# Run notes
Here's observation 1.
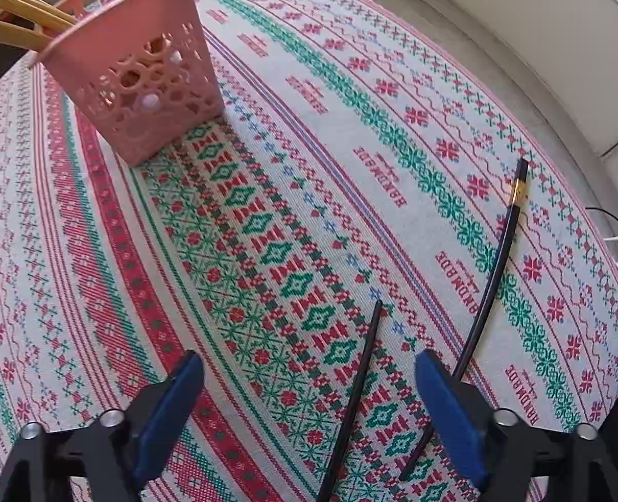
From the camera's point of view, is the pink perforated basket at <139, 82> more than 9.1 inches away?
No.
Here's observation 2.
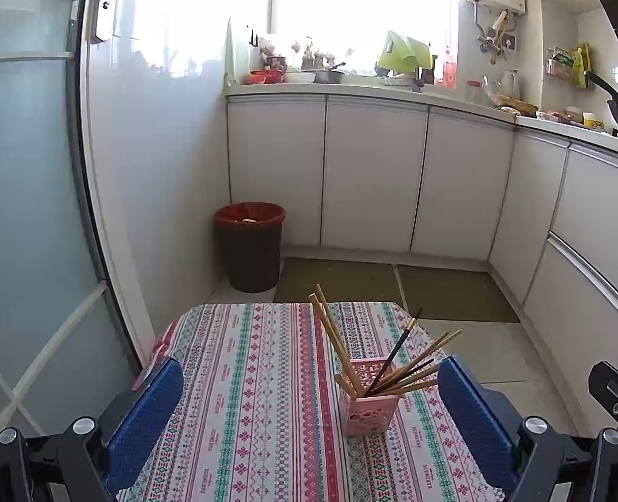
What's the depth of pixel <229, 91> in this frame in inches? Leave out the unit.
44.4
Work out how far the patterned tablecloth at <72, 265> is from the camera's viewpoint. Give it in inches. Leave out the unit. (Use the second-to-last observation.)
5.8
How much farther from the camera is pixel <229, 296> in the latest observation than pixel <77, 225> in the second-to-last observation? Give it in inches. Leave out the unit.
41.0
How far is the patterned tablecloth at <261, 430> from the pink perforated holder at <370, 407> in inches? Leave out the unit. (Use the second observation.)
6.8
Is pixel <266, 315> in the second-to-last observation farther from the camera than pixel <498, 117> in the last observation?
No.
